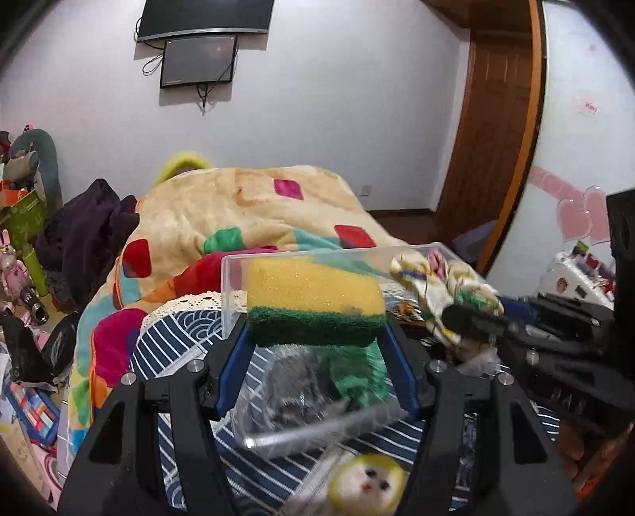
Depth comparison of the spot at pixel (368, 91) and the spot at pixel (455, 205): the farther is the spot at pixel (455, 205).
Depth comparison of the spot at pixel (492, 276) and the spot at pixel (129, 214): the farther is the spot at pixel (492, 276).
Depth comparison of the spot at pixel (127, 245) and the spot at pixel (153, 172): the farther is the spot at pixel (153, 172).
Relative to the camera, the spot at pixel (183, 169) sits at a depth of 118.1 centimeters.
